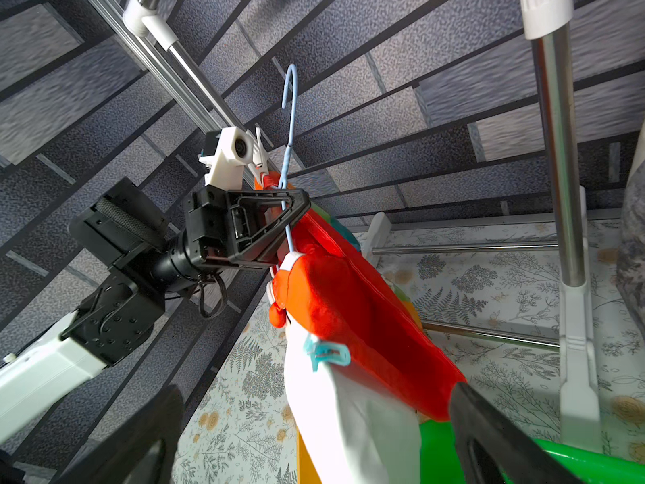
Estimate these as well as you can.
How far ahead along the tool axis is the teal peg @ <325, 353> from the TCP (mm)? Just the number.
93
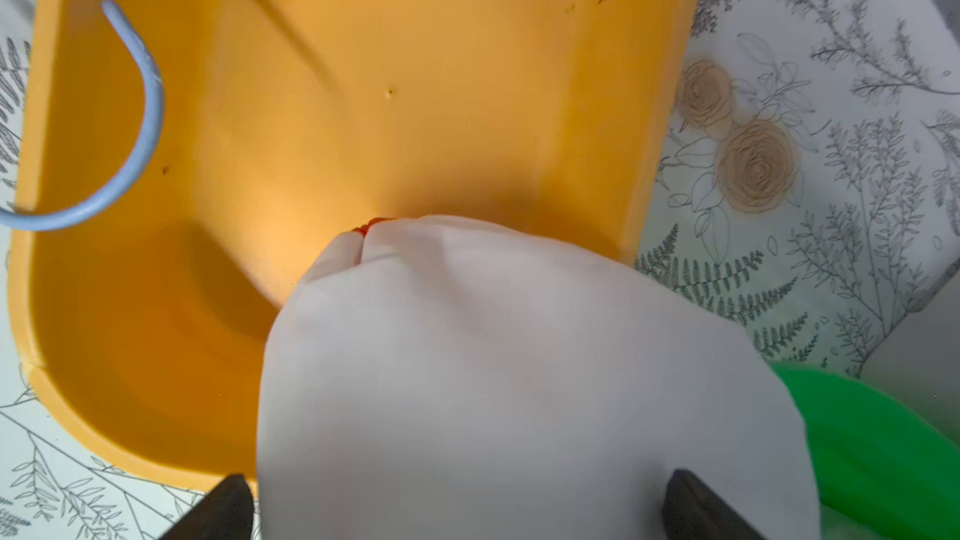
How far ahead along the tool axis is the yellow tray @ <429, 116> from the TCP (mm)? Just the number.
125
